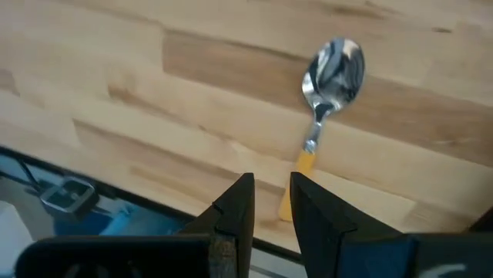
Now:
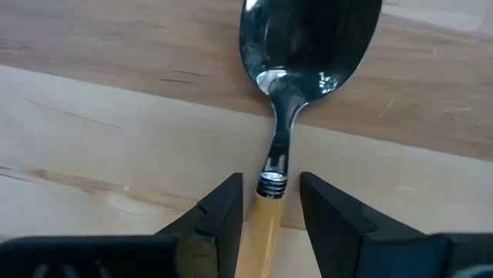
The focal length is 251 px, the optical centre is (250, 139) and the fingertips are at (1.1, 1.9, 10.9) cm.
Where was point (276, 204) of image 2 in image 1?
[311, 156]
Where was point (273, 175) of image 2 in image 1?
[310, 141]
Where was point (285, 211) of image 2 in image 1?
[314, 161]
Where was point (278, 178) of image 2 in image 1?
[313, 143]
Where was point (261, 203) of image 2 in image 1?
[303, 153]
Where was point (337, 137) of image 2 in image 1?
[349, 128]
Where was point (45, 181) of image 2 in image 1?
[204, 132]
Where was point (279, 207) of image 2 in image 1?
[312, 157]
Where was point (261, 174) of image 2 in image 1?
[304, 140]
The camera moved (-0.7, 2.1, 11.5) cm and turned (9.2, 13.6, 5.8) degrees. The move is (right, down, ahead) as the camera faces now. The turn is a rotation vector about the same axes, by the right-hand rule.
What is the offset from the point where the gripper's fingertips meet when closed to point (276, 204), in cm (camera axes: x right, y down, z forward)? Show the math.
Same point in image 1: (311, 156)
Lens distortion: small
Without the rotation = (311, 156) rotated by (-9.2, -13.6, -5.8) degrees = (254, 193)
Shift in x = 254 − 276 = -22 px
Pixels from centre = 254 − 250 = 4 px
Depth = (focal length × move right − pixels from centre × move ahead) ÷ shift = (251 × (-0.7) − 4 × 11.5) ÷ (-22) = (-175.7 − 46) ÷ (-22) = -221.7 ÷ (-22) = 10.1 cm
Right of the camera = (x − centre x) × depth ÷ focal length = (276 − 250) × 10.1 ÷ 251 = 1.0 cm
Down from the camera = (y − centre y) × depth ÷ focal length = (204 − 139) × 10.1 ÷ 251 = 2.6 cm
From the fingertips = (right, down, depth) − fingertips = (1.0, 2.6, 10.1) − (1.1, 1.9, 10.9) = (-0.1, 0.7, -0.8) cm
Would the fingertips close on that exact spot? yes
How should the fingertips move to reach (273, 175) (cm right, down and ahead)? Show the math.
Same point in image 1: (310, 141)
Lens distortion: small
Without the rotation = (310, 141) rotated by (-9.2, -13.6, -5.8) degrees = (252, 178)
Shift in x = 252 − 273 = -21 px
Pixels from centre = 252 − 250 = 2 px
Depth = (focal length × move right − pixels from centre × move ahead) ÷ shift = (251 × (-0.7) − 2 × 11.5) ÷ (-21) = (-175.7 − 23) ÷ (-21) = -198.7 ÷ (-21) = 9.5 cm
Right of the camera = (x − centre x) × depth ÷ focal length = (273 − 250) × 9.5 ÷ 251 = 0.9 cm
Down from the camera = (y − centre y) × depth ÷ focal length = (175 − 139) × 9.5 ÷ 251 = 1.4 cm
From the fingertips = (right, down, depth) − fingertips = (0.9, 1.4, 9.5) − (1.1, 1.9, 10.9) = (-0.2, -0.5, -1.4) cm
Would the fingertips close on that exact spot? yes
